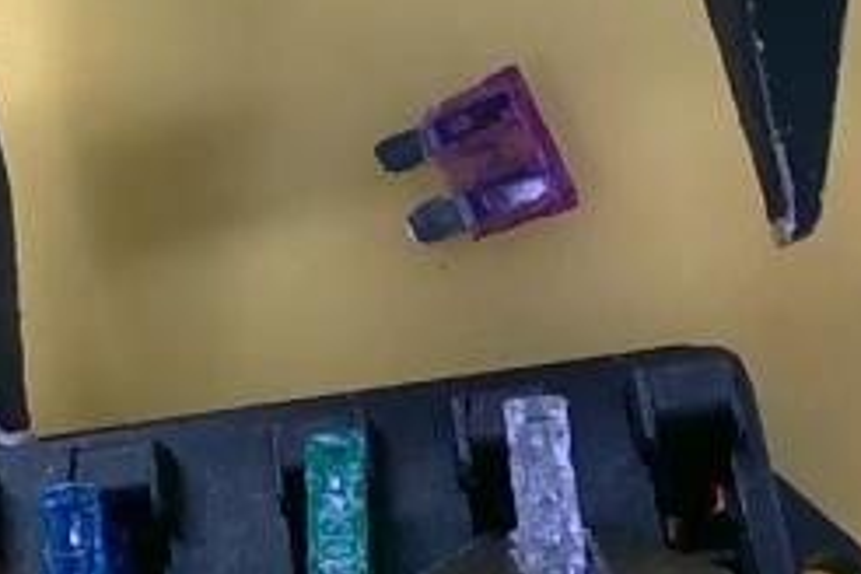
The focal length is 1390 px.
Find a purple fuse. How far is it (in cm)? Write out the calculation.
Location: (488, 141)
Opposite edges: (443, 102), (503, 228)
Apparent span = √((503 − 443)² + (228 − 102)²) = 140 px
True span ≈ 1.6 cm
Distance = focal length × true span / apparent span = 1390 × 1.6 / 140 = 15.9 cm
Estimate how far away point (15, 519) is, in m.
0.12
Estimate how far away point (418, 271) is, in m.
0.15
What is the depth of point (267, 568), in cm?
11.5
